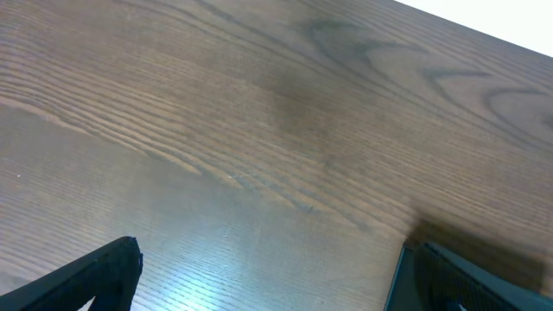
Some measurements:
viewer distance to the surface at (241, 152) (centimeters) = 38.4
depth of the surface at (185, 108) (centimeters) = 38.8
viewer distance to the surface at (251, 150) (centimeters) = 38.5
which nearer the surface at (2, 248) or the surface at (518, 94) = surface at (2, 248)
